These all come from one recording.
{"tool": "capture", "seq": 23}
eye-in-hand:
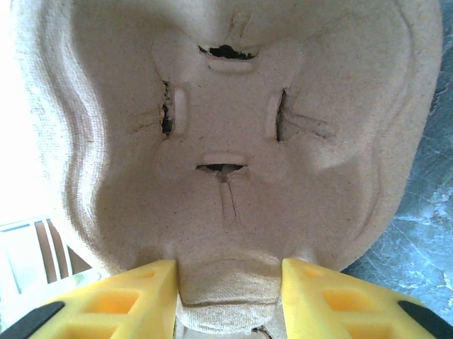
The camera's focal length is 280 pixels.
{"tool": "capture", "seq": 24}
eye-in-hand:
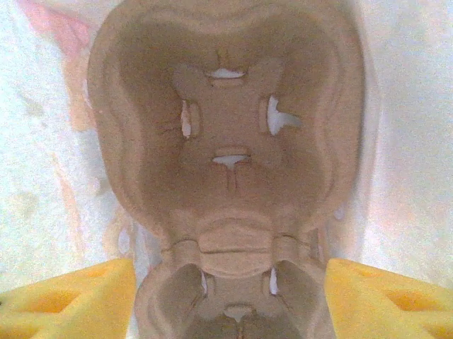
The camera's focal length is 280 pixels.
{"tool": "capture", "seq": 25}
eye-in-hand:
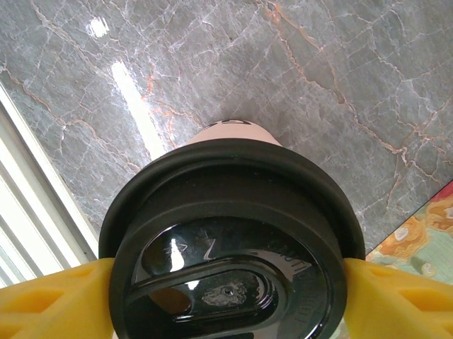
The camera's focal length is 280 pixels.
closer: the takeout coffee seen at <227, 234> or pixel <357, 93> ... The takeout coffee seen at <227, 234>
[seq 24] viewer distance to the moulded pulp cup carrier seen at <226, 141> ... 15.8cm
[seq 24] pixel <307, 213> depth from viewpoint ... 12.4cm
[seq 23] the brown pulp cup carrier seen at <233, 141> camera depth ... 10.2cm
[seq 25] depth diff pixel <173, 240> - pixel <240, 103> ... -10.7cm
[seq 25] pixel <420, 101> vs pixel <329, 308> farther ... Pixel <420, 101>
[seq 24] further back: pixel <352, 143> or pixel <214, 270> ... Pixel <214, 270>
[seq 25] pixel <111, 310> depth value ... 8.1cm
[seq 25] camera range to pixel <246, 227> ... 7.4cm
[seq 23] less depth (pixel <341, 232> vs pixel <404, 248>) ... Pixel <341, 232>
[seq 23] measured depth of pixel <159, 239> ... 8.5cm
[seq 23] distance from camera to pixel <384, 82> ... 7.6cm
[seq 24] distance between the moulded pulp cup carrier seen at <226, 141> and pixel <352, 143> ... 7.0cm
